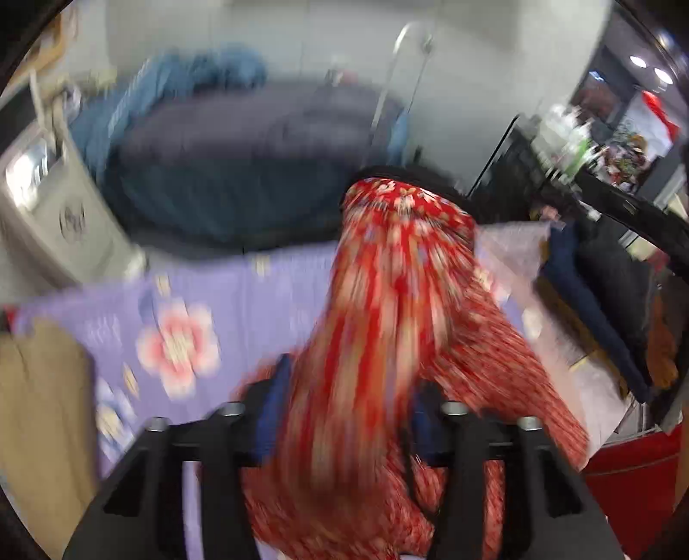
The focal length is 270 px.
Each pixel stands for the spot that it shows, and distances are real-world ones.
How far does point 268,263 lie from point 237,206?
55.8cm

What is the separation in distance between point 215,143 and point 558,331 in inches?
43.10

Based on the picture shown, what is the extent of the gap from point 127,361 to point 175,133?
0.869m

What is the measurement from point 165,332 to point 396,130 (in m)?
0.814

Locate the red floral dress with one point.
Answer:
(388, 328)

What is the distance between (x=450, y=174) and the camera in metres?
1.306

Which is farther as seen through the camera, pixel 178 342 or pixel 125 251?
pixel 125 251

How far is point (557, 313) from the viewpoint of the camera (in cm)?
47.7

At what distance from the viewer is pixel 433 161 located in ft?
4.160

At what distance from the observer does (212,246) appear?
1147mm

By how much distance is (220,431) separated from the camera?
66 millimetres

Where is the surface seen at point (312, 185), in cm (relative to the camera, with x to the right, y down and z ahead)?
(-9.9, -33.4, 77.3)

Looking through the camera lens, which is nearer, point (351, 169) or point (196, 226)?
point (351, 169)

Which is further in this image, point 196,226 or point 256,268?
point 196,226

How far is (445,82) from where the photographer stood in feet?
2.857

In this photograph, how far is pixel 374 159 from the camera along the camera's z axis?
69.7 cm

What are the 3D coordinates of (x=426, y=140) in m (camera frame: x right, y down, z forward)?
(0.432, -0.801, 1.176)

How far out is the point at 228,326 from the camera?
0.414 metres
